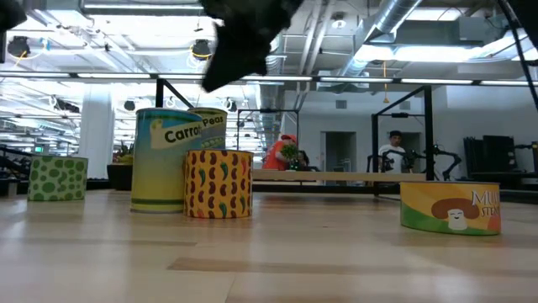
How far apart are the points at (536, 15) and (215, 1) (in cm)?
42.6
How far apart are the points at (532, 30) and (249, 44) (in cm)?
39.8
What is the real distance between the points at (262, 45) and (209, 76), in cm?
8.6
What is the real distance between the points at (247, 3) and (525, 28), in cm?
40.6
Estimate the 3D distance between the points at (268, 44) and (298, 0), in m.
0.064
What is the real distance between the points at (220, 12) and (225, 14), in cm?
0.7
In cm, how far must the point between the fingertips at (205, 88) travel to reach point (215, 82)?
1.9
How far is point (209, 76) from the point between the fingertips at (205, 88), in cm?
2.1
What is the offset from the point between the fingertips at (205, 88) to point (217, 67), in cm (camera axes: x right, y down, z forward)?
1.9, -2.1, -1.9
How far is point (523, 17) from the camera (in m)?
0.384
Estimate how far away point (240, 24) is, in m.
0.310
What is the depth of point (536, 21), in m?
0.373
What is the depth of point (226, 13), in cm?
36.5
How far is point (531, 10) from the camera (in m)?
0.372
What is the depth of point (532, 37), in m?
0.386
